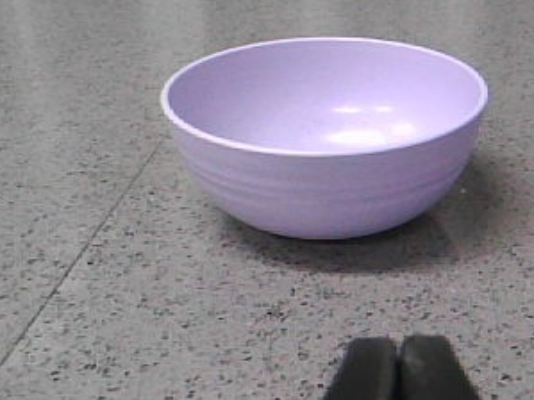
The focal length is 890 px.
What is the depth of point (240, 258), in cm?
35.7
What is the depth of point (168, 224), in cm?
38.2
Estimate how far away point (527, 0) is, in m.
0.72
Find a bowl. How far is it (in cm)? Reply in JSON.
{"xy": [325, 133], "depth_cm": 42.6}
